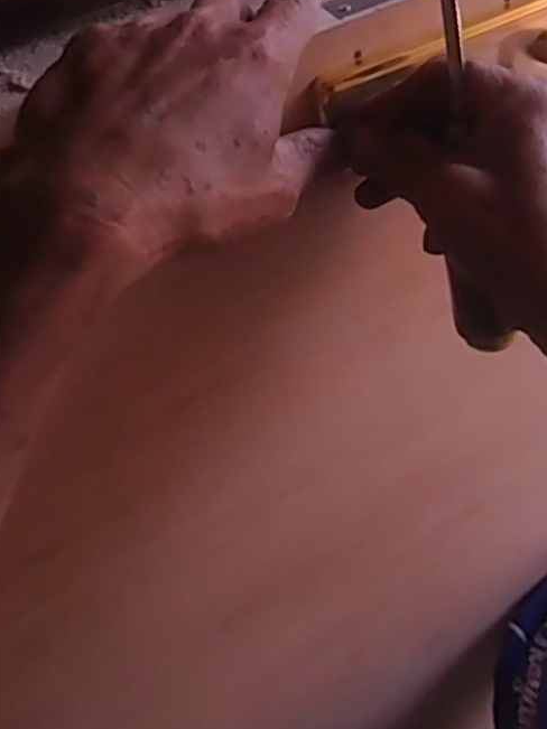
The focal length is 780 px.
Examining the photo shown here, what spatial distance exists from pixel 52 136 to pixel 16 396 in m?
0.084

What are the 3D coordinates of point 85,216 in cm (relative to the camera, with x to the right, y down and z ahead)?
(-5.6, -4.6, 23.6)

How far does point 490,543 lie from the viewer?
0.634 metres

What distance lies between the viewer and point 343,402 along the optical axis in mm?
445

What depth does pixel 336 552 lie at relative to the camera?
54.0 centimetres

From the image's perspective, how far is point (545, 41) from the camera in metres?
0.335

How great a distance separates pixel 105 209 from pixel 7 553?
19.4 centimetres

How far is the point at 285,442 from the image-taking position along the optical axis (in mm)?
448

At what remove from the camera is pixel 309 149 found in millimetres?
305

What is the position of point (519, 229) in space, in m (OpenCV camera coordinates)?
(0.088, -0.049, 0.269)

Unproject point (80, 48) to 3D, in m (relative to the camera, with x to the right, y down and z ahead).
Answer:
(-0.071, -0.115, 0.273)

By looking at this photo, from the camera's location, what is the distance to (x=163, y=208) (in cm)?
24.5

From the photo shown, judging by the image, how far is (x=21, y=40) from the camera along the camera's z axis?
17.23 inches

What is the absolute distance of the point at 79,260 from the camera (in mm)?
238
